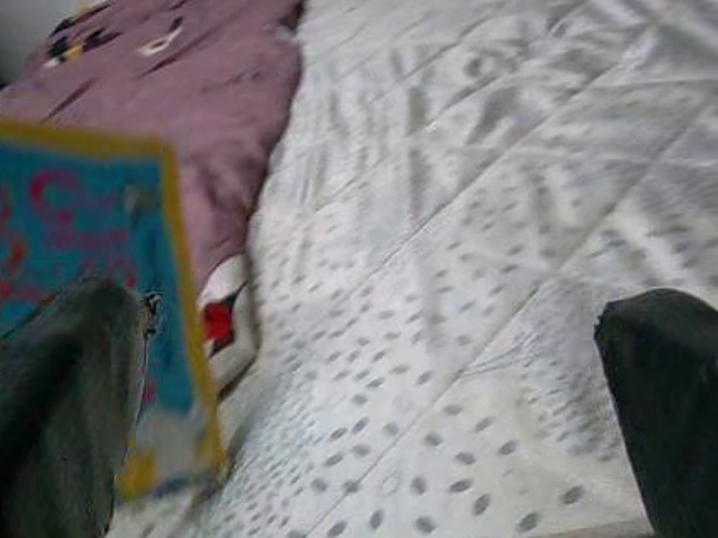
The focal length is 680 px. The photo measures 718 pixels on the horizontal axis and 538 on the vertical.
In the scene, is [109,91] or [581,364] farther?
[109,91]

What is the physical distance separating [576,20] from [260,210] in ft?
1.07

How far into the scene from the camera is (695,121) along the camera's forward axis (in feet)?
1.36

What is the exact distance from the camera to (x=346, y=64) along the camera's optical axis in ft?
2.47

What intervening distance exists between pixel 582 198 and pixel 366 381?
0.16m

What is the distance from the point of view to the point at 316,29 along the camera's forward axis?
36.50 inches

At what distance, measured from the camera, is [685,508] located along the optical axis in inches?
3.32

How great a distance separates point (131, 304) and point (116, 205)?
9.19 inches

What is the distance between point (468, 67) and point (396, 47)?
0.15 metres

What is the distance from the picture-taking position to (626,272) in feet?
1.08

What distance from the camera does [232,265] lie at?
43.1 cm

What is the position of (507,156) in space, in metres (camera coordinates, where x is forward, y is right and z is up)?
(0.461, 0.097, 0.074)

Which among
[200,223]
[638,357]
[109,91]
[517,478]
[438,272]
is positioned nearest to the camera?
[638,357]

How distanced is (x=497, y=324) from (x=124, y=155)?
0.20m

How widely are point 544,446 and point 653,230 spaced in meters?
0.14

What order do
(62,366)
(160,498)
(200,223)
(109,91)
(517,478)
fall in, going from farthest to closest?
(109,91)
(200,223)
(160,498)
(517,478)
(62,366)

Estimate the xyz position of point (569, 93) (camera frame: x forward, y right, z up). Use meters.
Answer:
(0.504, 0.150, 0.126)

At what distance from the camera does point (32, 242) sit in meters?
0.28

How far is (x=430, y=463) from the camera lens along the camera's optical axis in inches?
11.05

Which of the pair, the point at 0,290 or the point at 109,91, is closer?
the point at 0,290

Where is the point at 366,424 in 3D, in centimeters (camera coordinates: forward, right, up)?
(30.9, 0.3, -7.0)

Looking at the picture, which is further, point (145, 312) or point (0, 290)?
point (0, 290)

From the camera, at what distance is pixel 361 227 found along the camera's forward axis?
0.46 meters
